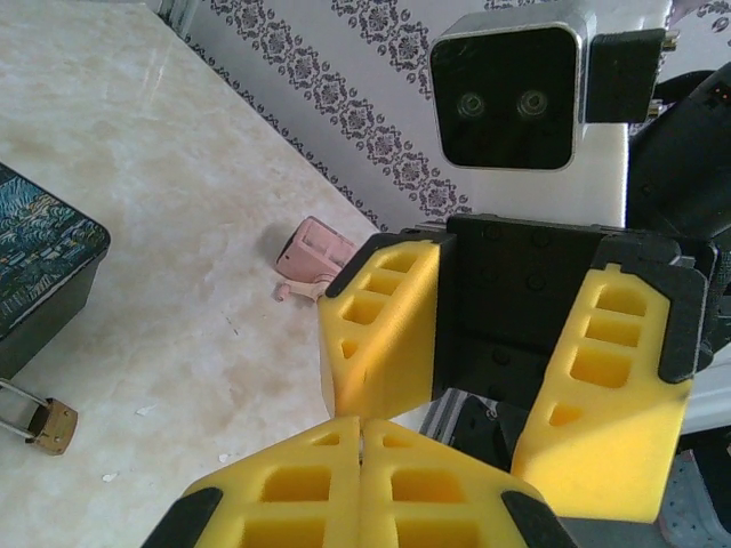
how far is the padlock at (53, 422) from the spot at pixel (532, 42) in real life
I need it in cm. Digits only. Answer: 33.7
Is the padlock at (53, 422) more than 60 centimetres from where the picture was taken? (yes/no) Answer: no
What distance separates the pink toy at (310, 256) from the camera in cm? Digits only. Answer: 49.0
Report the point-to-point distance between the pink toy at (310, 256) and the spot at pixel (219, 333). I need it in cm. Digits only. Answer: 12.7
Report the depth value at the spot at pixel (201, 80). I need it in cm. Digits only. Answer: 66.2
